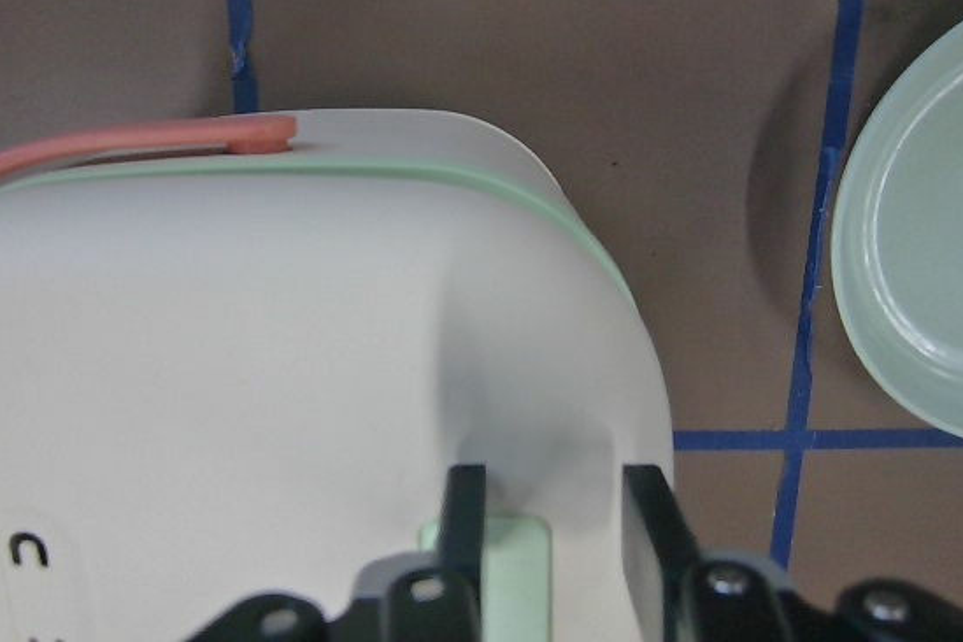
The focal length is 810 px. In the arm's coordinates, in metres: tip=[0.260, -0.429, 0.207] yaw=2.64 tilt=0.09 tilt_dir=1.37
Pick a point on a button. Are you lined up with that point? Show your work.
Button: at (516, 546)
Going straight down, the gripper lands at: (550, 494)
Error right in the image: about -0.007 m
Error up in the image: about -0.010 m
Image right, in the arm's axes = (cos(yaw), sin(yaw)) = (cos(2.64), sin(2.64)) = (-0.877, 0.481)
Image up, in the arm's axes = (-sin(yaw), cos(yaw)) = (-0.481, -0.877)
Move = error right * image right + error up * image up = -0.007 * (-0.877, 0.481) + (-0.010) * (-0.481, -0.877) = (0.011, 0.005) m
Target = tip + move = (0.260, -0.429) + (0.011, 0.005) = (0.271, -0.424) m
Distance to move = sqrt(0.011^2 + 0.005^2) = 0.012 m
Lined up (within 0.02 m)? 0.012 < 0.02, so yes
